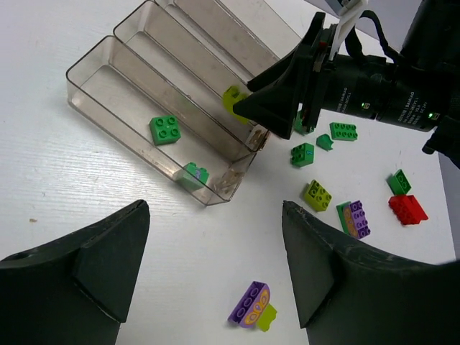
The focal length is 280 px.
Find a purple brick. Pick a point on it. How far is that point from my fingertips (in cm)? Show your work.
Where the fingertips would meet: at (214, 206), depth ≈ 14.9 cm
Purple brick: at (257, 292), depth ≈ 37.5 cm
Forward = object depth - fingertip depth = 37.5 - 14.9 = 22.6 cm
Right of the fingertips ≈ 4.9 cm
Down from the fingertips ≈ 14.0 cm
Distance = sqrt(forward^2 + right^2 + down^2) = sqrt(22.6^2 + 4.9^2 + 14.0^2) = 27.0 cm
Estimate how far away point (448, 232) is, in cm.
66.8
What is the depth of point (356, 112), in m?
0.285
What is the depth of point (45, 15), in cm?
34.9
